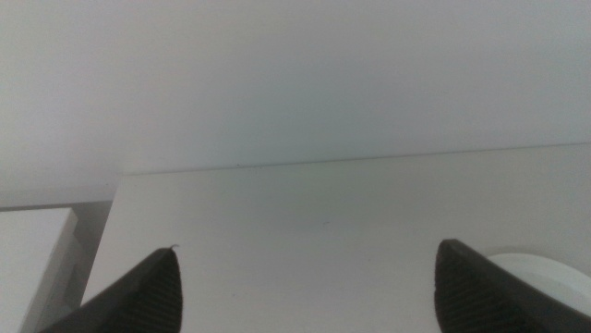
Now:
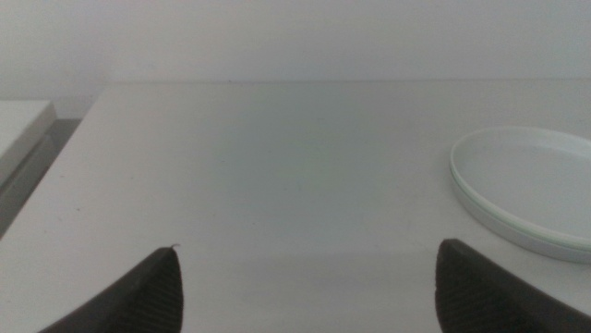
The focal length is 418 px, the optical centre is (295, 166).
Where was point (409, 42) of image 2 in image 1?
[418, 132]
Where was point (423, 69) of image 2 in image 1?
[433, 152]
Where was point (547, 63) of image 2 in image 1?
[560, 139]
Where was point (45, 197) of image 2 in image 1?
out of view
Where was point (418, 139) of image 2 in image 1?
[425, 258]
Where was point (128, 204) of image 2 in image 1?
out of view
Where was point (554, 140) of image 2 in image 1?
[556, 267]
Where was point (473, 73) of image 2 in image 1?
[484, 152]
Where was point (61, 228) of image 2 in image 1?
out of view
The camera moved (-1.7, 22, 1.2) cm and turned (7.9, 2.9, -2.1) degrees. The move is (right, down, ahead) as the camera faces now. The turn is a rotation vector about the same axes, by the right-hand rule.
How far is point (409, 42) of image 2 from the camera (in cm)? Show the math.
Same point in image 1: (418, 132)
Lens distortion: small
Without the rotation = (418, 132) rotated by (-7.9, -2.9, 2.1) degrees = (395, 194)
Disparity in y = 194 - 42 = 152 px
Pixels from centre = 194 - 166 = 28 px
Depth = (focal length * move down - pixels from centre * move ahead) / disparity = (418 * 22 - 28 * 1.2) / 152 = (9196 - 33.6) / 152 = 9162.4 / 152 = 60.3 cm
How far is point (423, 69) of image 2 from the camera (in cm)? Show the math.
Same point in image 1: (433, 152)
Lens distortion: small
Without the rotation = (433, 152) rotated by (-7.9, -2.9, 2.1) degrees = (410, 214)
Disparity in y = 214 - 69 = 145 px
Pixels from centre = 214 - 166 = 48 px
Depth = (focal length * move down - pixels from centre * move ahead) / disparity = (418 * 22 - 48 * 1.2) / 145 = (9196 - 57.6) / 145 = 9138.4 / 145 = 63.0 cm
